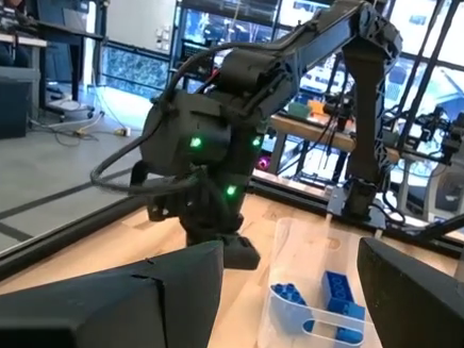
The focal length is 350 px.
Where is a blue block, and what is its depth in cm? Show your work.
Location: (336, 292)
Edges: (322, 292), (350, 292)
Size in pixels = 350 - 322 = 28 px
Real size ≈ 3.7 cm
Distance = focal length × real size / size in pixels = 350 × 3.7 / 28 = 46.2 cm
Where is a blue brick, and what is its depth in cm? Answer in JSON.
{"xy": [348, 335], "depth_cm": 32.9}
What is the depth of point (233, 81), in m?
0.358
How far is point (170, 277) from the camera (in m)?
0.069
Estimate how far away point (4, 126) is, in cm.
288.9
